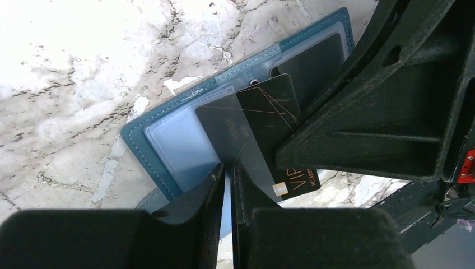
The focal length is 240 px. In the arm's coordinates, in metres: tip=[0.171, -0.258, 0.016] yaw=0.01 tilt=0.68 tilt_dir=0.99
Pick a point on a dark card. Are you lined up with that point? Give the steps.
Dark card: at (311, 67)
Going straight down, the gripper lands at: (223, 162)
Offset right in the image ≈ 0.058 m
Offset up in the image ≈ 0.058 m
Image right, in the arm's axes = (cos(yaw), sin(yaw)) = (cos(0.01), sin(0.01)) = (1.000, 0.010)
Image up, in the arm's axes = (-sin(yaw), cos(yaw)) = (-0.010, 1.000)
Move = offset right · image right + offset up · image up = 0.058 · (1.000, 0.010) + 0.058 · (-0.010, 1.000) = (0.057, 0.059) m
Target = tip + move = (0.171, -0.258) + (0.057, 0.059) = (0.228, -0.199) m
Distance to move = √(0.057² + 0.059²) = 0.082 m
Lined up (within 0.02 m)? 0.082 ≥ 0.02, so no
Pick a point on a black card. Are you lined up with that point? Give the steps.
Black card: at (250, 120)
Going straight down, the gripper lands at: (223, 162)
Offset right in the image ≈ 0.013 m
Offset up in the image ≈ 0.030 m
Image right, in the arm's axes = (cos(yaw), sin(yaw)) = (cos(0.01), sin(0.01)) = (1.000, 0.010)
Image up, in the arm's axes = (-sin(yaw), cos(yaw)) = (-0.010, 1.000)
Move = offset right · image right + offset up · image up = 0.013 · (1.000, 0.010) + 0.030 · (-0.010, 1.000) = (0.013, 0.030) m
Target = tip + move = (0.171, -0.258) + (0.013, 0.030) = (0.184, -0.228) m
Distance to move = √(0.013² + 0.030²) = 0.033 m
Lined up (within 0.02 m)? 0.033 ≥ 0.02, so no
